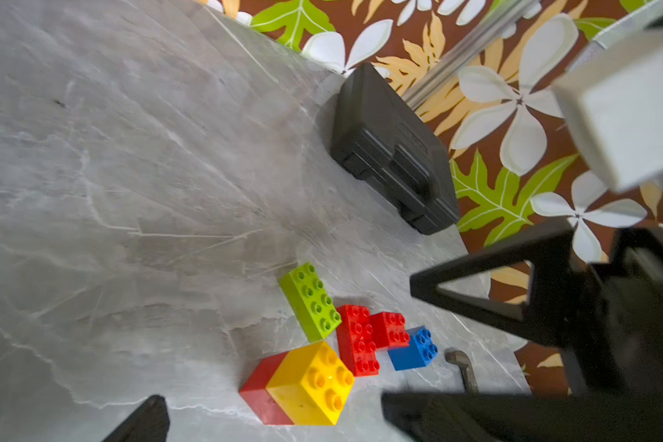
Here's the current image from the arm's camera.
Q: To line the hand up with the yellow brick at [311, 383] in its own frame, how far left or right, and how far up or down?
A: To center the yellow brick at [311, 383] on the tool axis, the gripper moves 0.9 cm to the right and 5.1 cm down.
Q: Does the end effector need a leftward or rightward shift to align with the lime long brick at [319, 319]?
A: Right, judging by the image.
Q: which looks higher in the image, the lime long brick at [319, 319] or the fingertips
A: In the image, the lime long brick at [319, 319] appears higher than the fingertips.
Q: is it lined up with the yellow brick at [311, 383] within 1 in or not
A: no
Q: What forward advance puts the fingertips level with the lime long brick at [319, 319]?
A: 14.8 cm ahead.
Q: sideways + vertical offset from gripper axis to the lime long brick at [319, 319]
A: Go 2.2 cm to the right and 8.8 cm down.
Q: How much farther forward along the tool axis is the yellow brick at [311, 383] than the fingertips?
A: About 5.3 cm, forward only.
